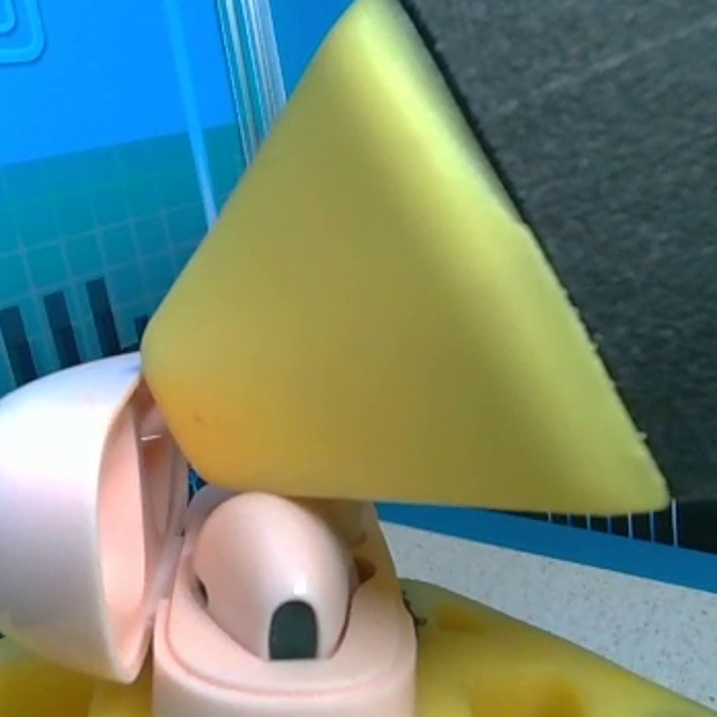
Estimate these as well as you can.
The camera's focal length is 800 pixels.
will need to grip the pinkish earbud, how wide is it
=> Probably around 1.2 centimeters.
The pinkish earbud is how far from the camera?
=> I'd estimate 5.6 centimeters.
